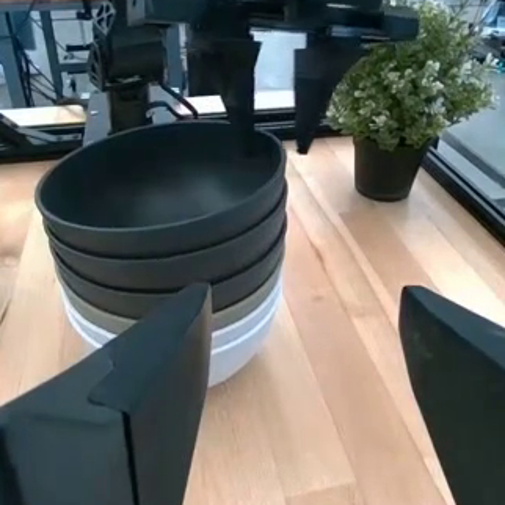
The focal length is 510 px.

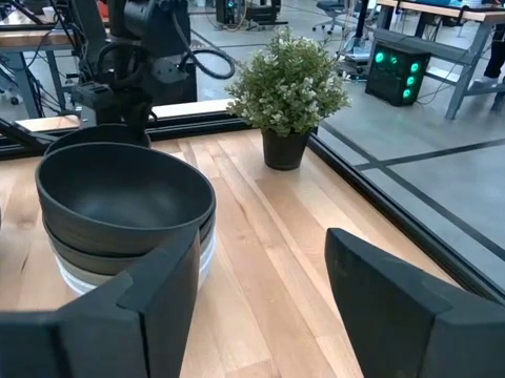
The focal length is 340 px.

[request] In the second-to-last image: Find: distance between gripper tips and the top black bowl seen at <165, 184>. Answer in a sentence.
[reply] From the end effector fingertips to the top black bowl seen at <165, 184> it is 28.7 cm.
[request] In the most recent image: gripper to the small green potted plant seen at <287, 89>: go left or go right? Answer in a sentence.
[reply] The small green potted plant seen at <287, 89> is positioned to the gripper's right.
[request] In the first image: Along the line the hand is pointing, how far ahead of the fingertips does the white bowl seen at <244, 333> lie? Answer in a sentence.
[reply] The along-axis distance from the fingertips to the white bowl seen at <244, 333> works out to 16.6 cm.
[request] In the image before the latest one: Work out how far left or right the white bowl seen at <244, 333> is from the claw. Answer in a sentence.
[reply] The left/right gap between the gripper fingers and the white bowl seen at <244, 333> measures 1.9 cm left.
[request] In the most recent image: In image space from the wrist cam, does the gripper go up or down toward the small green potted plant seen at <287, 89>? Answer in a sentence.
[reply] For the jaws to point directly at the small green potted plant seen at <287, 89>, the camera frame direction is up.
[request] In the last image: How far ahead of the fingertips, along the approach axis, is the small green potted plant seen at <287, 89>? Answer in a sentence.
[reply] Counting only the direction the gripper points, the small green potted plant seen at <287, 89> is ahead of the jaw tips by 41.6 cm.
